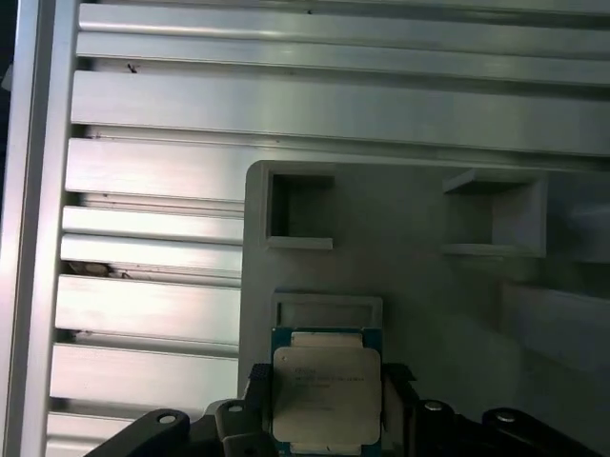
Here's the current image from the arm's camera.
- More than 25 cm between the camera and pixel column 236, row 421?
Options: Yes | No
- No
- how far the cpu located at column 326, row 401 from pixel column 554, row 87
Options: 96.5 cm | 44.8 cm | 20.8 cm
- 20.8 cm
- I need to know which is nearer the camera, pixel column 554, row 87 or the cpu located at column 326, row 401.
Options: the cpu located at column 326, row 401 | pixel column 554, row 87
- the cpu located at column 326, row 401
